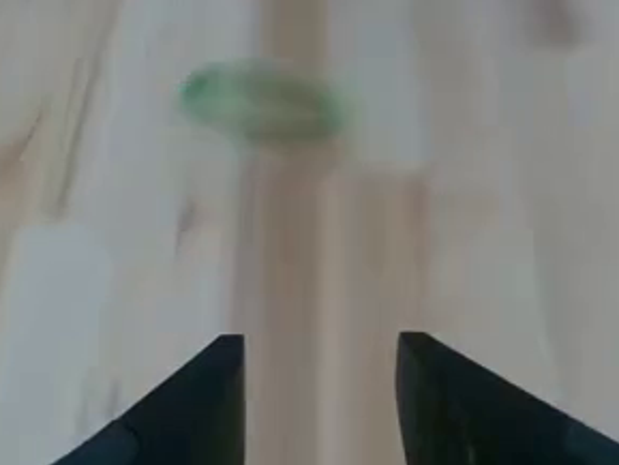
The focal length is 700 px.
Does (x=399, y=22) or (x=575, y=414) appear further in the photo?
(x=399, y=22)

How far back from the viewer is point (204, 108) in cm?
32.8

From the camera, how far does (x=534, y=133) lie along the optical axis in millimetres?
321

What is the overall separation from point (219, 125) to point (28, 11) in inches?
5.45

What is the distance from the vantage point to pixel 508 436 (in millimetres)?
73

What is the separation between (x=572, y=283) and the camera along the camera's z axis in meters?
0.277

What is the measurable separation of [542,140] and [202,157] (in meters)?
0.153

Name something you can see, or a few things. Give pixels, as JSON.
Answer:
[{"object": "green band", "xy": [260, 106]}]

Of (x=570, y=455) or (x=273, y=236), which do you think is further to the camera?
(x=273, y=236)

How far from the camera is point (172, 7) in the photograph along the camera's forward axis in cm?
37.0

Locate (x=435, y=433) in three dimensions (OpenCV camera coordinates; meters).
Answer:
(0.016, 0.025, 0.088)

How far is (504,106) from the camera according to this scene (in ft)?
1.083

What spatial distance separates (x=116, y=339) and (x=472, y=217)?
153 millimetres

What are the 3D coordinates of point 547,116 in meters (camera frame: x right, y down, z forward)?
(0.108, -0.053, 0.327)

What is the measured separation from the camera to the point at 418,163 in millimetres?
310

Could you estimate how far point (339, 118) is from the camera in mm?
325

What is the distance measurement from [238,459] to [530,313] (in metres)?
0.201

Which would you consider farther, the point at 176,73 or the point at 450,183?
the point at 176,73
